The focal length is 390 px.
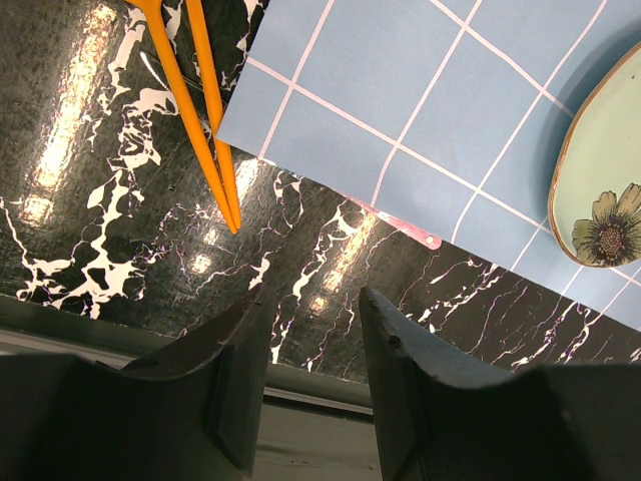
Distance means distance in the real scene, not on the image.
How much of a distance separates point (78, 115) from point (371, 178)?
0.176 meters

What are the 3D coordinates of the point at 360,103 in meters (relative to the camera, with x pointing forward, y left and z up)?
(0.244, -0.024, 0.088)

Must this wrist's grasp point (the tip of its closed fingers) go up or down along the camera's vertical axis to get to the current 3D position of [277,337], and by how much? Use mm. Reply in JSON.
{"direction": "down", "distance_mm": 55}

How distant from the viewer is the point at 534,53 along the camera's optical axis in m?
0.263

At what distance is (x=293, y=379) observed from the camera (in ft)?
1.117

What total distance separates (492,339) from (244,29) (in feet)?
1.152

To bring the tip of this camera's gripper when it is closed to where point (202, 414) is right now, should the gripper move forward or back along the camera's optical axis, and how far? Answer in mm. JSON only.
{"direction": "back", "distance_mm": 83}

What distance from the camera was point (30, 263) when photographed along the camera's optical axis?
0.233 m

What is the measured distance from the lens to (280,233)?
272 mm

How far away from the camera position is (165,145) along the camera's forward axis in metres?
0.225

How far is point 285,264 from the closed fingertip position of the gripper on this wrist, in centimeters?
13.7

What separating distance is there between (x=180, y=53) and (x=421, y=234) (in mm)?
201

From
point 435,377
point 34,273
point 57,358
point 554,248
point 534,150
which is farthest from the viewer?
point 554,248

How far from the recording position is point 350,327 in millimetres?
330

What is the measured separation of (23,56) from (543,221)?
0.375m

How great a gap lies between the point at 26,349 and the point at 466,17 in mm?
357

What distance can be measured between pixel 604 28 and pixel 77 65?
0.334m

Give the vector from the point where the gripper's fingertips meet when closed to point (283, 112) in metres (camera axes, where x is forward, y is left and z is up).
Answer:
(0.082, 0.021, 0.097)

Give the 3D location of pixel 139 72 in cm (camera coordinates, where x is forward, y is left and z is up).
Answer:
(20.5, 9.7, 9.1)

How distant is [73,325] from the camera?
0.263 metres

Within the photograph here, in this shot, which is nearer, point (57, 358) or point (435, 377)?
point (57, 358)

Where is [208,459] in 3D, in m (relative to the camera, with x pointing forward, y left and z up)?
(0.072, 0.021, -0.040)

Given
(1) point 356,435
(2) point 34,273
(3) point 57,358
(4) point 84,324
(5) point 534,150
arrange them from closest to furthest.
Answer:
(3) point 57,358, (2) point 34,273, (4) point 84,324, (5) point 534,150, (1) point 356,435

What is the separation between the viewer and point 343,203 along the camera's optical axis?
0.275 m

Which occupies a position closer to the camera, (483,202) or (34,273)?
(34,273)

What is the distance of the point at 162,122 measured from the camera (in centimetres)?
21.9

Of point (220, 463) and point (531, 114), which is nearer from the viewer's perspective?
point (220, 463)
